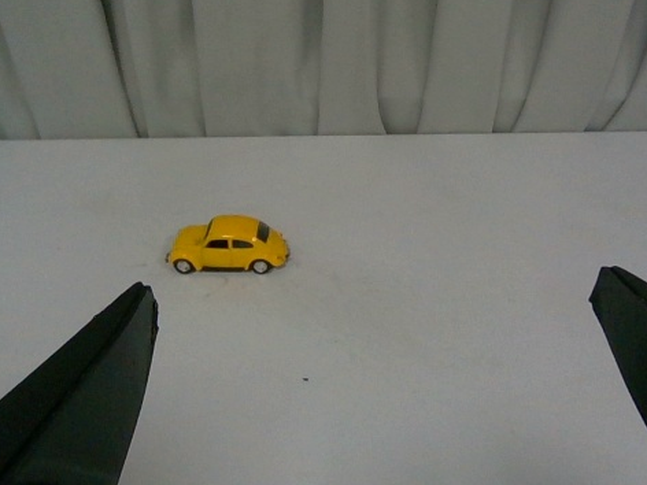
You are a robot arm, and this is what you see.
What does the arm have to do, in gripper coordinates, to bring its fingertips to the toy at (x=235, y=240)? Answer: left by 7.0cm, down by 21.5cm, forward by 28.8cm
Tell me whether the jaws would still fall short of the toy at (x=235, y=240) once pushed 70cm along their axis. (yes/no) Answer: no
